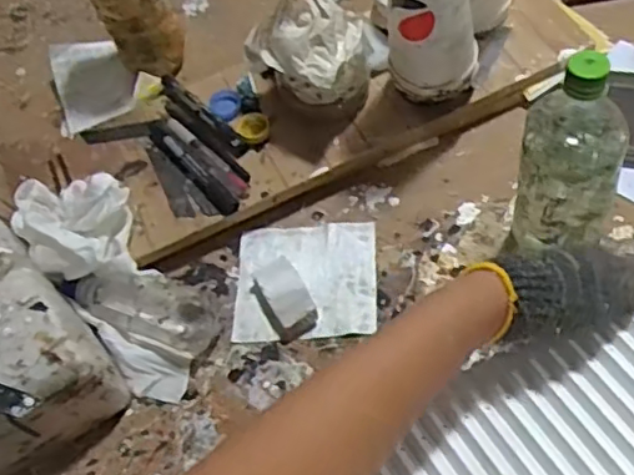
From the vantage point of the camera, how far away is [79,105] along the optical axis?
0.82 metres

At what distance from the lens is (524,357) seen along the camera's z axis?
0.47m

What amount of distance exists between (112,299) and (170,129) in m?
0.18

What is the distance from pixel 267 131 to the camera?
2.399ft

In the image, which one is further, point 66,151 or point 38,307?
point 66,151

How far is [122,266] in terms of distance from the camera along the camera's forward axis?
0.65m

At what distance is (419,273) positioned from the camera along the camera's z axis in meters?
0.65

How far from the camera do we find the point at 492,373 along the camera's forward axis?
469 millimetres

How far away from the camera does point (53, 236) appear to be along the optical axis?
0.62 meters

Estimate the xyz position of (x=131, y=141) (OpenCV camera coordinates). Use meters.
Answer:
(-0.180, -0.093, 0.743)

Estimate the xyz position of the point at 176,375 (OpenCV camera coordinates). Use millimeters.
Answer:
(-116, 116, 617)

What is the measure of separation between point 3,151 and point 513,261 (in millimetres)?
574

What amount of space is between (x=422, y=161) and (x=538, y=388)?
0.32 meters

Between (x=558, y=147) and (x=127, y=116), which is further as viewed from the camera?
(x=127, y=116)

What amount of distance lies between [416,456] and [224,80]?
0.48 meters

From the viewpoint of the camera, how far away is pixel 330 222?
0.70 metres

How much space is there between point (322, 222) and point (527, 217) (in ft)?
0.65

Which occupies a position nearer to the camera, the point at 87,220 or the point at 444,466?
the point at 444,466

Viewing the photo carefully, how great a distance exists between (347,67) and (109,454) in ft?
1.28

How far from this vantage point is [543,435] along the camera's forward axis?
447 millimetres

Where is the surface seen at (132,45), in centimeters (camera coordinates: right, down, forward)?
(-19.2, -20.2, 80.4)

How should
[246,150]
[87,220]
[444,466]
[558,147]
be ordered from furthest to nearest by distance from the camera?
[246,150]
[87,220]
[558,147]
[444,466]

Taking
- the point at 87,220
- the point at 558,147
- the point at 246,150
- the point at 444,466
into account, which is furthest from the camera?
the point at 246,150
